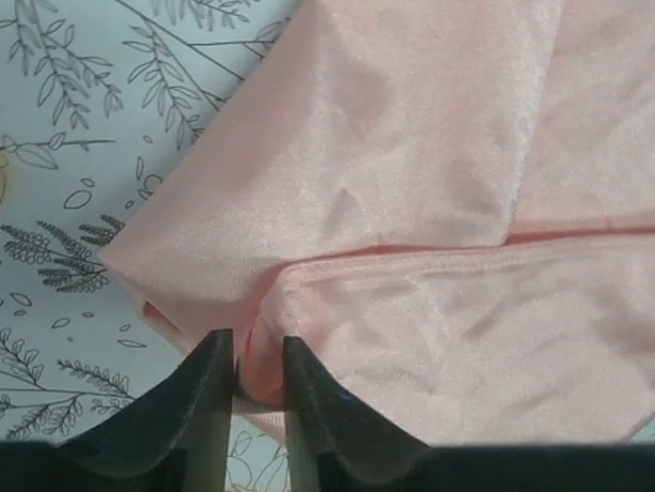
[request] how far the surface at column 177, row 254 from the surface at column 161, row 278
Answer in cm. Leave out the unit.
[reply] 0.8
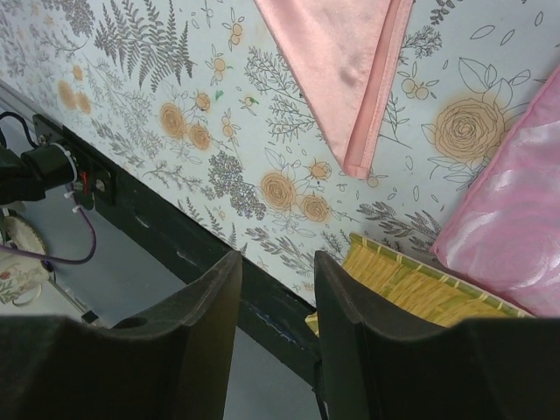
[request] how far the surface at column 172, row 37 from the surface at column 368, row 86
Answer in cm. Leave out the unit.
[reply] 20.3
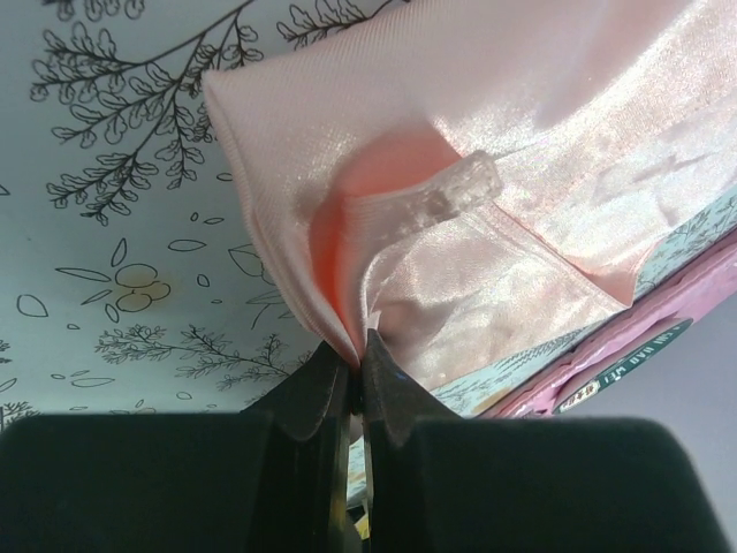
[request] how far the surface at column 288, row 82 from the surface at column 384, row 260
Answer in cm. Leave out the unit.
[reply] 6.5
